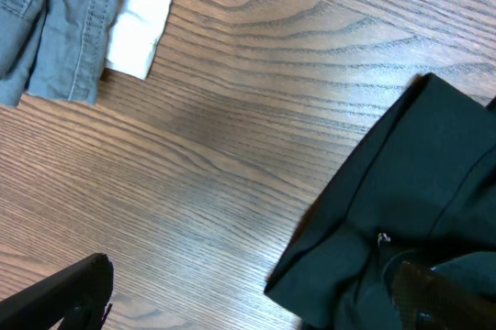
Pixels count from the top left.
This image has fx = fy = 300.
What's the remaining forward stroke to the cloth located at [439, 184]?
10.8 cm
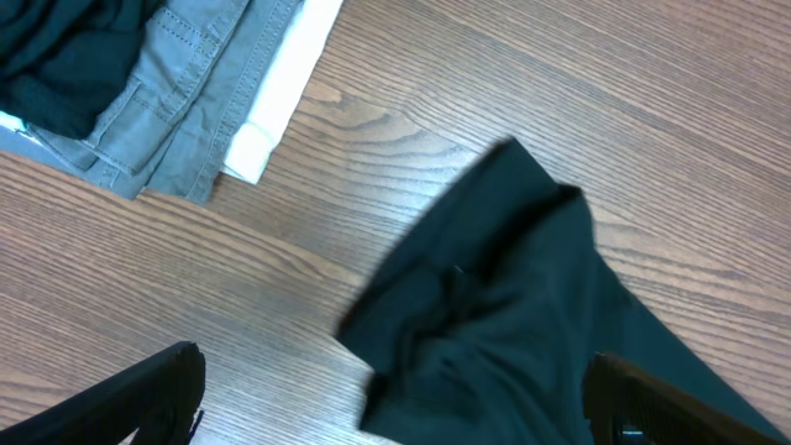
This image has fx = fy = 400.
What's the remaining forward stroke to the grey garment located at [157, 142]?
16.5 cm
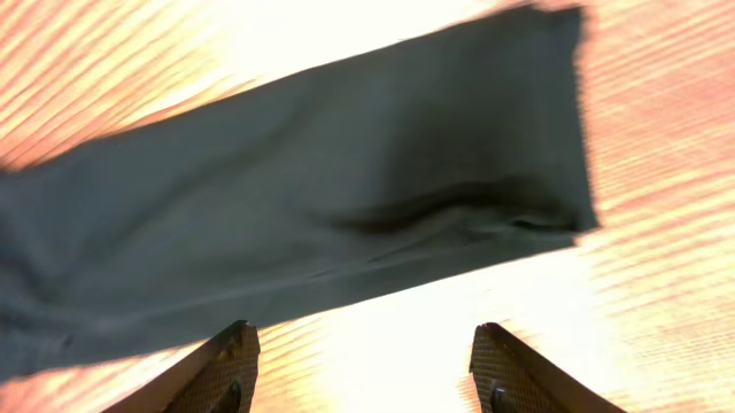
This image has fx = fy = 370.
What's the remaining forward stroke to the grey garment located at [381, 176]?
14.9 cm
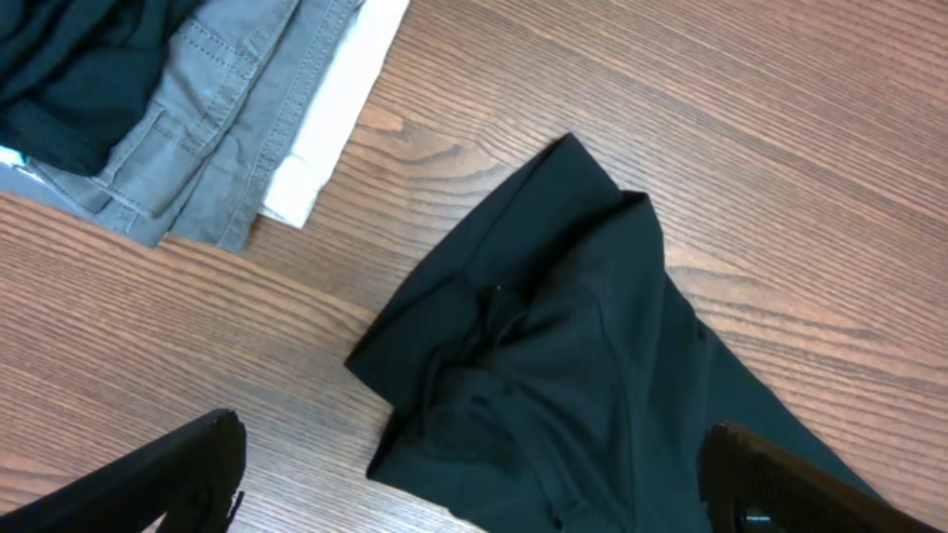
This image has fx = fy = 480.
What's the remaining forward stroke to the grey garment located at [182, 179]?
16.4 cm
